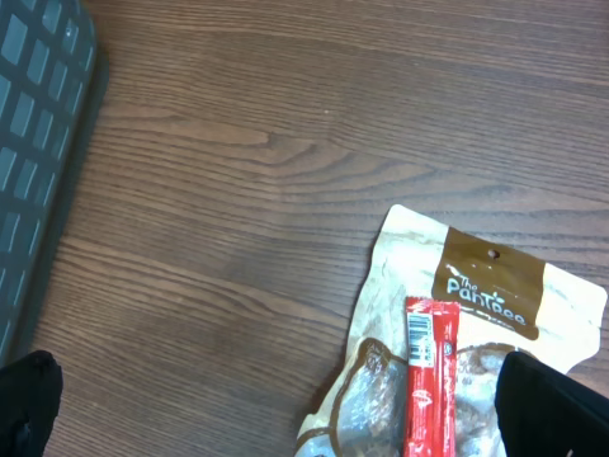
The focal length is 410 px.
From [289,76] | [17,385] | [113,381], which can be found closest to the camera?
[17,385]

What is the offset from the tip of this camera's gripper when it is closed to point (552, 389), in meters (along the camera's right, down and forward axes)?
(0.052, -0.006, -0.019)

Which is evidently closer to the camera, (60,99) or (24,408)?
(24,408)

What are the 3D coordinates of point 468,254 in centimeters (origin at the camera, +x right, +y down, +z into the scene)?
(11.4, 1.8, 29.7)

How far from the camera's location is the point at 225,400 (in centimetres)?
29.7

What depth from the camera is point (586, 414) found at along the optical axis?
0.068 m

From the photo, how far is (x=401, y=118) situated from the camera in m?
0.331

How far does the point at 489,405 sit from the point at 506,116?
28.9 centimetres

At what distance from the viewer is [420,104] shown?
333 millimetres

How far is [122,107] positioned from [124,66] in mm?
40

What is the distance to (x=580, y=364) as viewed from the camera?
0.289 metres

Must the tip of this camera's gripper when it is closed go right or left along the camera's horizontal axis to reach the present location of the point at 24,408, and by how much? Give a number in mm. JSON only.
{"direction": "left", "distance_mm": 48}

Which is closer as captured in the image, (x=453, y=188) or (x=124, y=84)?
(x=453, y=188)

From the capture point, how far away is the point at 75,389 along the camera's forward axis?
1.000 feet

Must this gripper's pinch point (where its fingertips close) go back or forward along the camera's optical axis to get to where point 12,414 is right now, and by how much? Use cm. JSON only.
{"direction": "back", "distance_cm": 2.1}

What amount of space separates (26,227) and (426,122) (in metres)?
0.305

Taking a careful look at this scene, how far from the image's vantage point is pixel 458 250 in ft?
0.979

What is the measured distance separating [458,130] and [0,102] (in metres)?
0.312

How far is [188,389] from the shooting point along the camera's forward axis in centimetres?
30.0

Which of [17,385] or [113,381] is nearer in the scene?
[17,385]

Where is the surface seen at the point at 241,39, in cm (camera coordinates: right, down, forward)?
(-5.5, -16.4, 35.5)

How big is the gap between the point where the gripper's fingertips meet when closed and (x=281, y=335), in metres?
0.214

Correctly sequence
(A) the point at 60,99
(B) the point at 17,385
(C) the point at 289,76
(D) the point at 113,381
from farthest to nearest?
(C) the point at 289,76 → (D) the point at 113,381 → (A) the point at 60,99 → (B) the point at 17,385

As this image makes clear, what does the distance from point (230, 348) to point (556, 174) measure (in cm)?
27.3

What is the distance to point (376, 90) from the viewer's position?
337 mm

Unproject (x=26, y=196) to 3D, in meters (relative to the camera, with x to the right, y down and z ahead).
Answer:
(-0.187, -0.022, 0.262)

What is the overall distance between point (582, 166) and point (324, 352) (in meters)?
0.233
